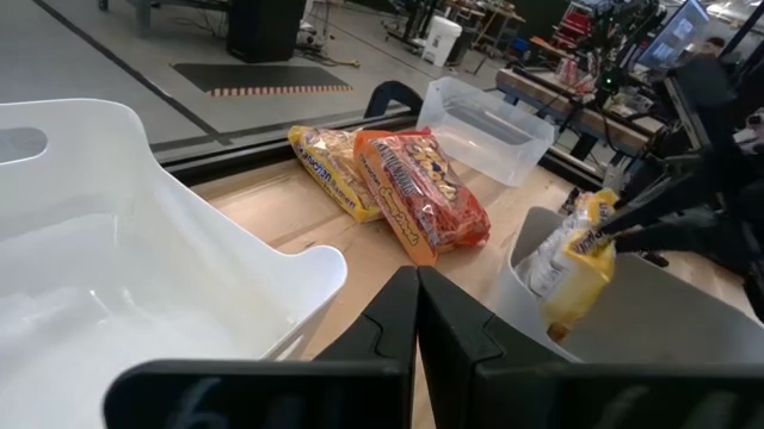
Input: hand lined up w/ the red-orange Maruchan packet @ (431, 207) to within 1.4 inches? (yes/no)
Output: No
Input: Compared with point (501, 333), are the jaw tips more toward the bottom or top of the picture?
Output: Top
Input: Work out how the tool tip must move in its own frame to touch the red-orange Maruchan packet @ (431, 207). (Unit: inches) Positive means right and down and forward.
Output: 1.2, 2.1, 9.1
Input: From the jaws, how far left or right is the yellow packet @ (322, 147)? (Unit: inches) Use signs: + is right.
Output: -2.9
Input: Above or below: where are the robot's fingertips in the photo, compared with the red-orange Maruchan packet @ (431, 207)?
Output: Below
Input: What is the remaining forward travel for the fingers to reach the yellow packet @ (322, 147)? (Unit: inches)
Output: 11.6
